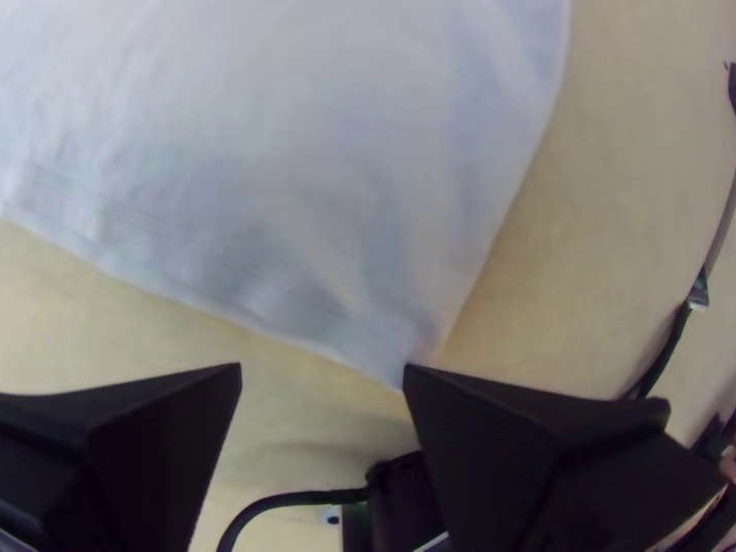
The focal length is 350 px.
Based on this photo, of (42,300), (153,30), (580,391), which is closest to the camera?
(153,30)

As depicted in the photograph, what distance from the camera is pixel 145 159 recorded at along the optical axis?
0.330ft

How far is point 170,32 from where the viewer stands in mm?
86

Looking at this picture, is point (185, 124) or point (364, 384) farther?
point (364, 384)

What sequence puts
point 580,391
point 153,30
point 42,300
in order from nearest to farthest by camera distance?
point 153,30 < point 42,300 < point 580,391

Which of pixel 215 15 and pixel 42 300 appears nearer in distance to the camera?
pixel 215 15

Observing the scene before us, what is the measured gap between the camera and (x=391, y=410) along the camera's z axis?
14.5 centimetres

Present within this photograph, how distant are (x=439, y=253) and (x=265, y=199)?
0.063 m

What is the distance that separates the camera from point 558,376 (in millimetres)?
152

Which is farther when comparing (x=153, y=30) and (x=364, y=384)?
(x=364, y=384)

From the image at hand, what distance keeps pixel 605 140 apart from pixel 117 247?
20.3 cm

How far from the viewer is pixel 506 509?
2.14 inches

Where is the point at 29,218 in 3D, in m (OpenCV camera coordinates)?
(-0.144, -0.027, 0.097)

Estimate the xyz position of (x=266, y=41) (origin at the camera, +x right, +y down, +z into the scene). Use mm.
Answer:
(-31, -78, 94)

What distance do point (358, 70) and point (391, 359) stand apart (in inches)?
4.17

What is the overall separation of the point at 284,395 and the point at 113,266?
87mm

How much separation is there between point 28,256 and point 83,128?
0.067 meters

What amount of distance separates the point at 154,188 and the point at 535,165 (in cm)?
13.9

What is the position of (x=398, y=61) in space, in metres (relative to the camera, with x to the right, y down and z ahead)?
(0.012, -0.071, 0.102)

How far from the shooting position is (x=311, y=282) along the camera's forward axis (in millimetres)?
122

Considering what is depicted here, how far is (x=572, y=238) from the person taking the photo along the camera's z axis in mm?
129

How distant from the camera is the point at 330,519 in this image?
0.553 ft

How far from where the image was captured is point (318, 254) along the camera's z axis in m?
0.119
